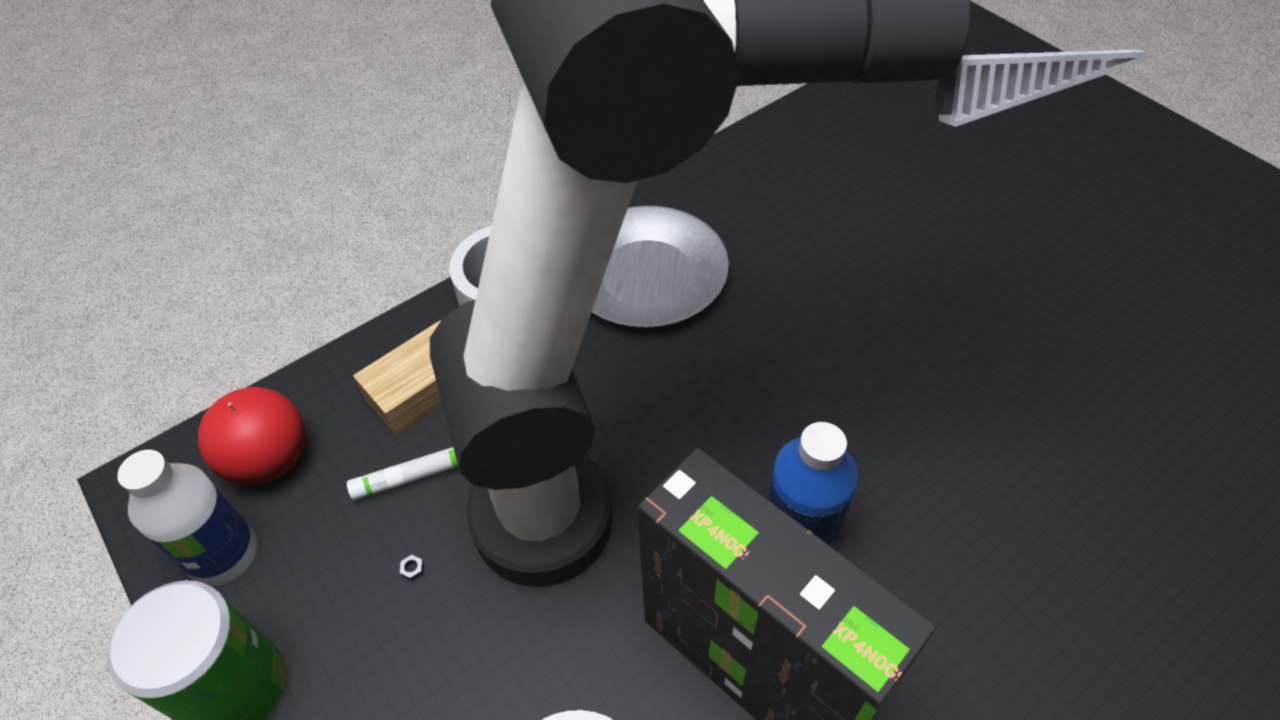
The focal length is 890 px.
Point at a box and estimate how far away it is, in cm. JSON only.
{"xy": [768, 602], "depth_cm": 47.4}
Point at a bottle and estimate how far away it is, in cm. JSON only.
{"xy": [187, 518], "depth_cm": 61.7}
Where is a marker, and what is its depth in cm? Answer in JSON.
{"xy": [402, 474], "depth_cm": 72.4}
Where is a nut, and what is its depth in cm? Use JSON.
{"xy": [409, 562], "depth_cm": 68.9}
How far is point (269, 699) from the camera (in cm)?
61.8
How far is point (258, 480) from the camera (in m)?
0.707
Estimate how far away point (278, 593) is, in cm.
68.2
